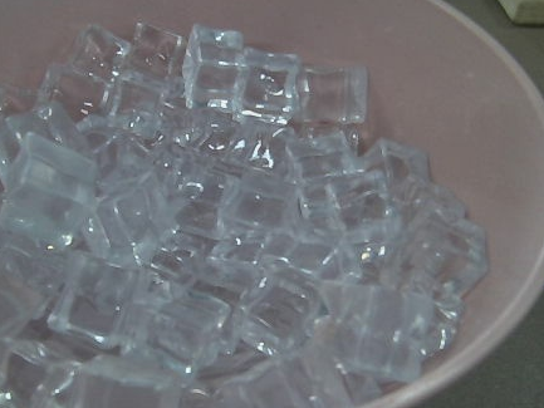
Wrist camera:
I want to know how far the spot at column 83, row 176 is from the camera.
around 18.1 cm
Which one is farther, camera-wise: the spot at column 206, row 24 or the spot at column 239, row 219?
the spot at column 206, row 24
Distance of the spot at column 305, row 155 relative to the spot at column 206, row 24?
around 7.6 cm
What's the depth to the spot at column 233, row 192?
around 20.3 cm
